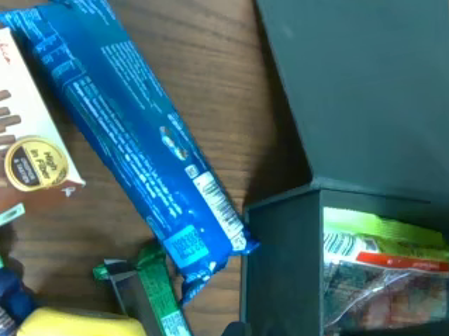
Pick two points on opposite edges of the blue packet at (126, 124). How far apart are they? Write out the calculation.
Actual size ≈ 16.3 cm
Endpoints: (47, 5), (223, 268)
Size in pixels = √((223 - 47)² + (268 - 5)²) = 316 px
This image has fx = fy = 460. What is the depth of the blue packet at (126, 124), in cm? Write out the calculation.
Distance = focal length × actual size / size in pixels = 460 × 16.3 / 316 = 23.7 cm
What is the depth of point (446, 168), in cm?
28.4
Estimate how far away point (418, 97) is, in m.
0.32
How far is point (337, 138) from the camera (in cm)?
25.0
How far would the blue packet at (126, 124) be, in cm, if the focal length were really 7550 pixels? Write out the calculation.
Distance = focal length × actual size / size in pixels = 7550 × 16.3 / 316 = 389.4 cm
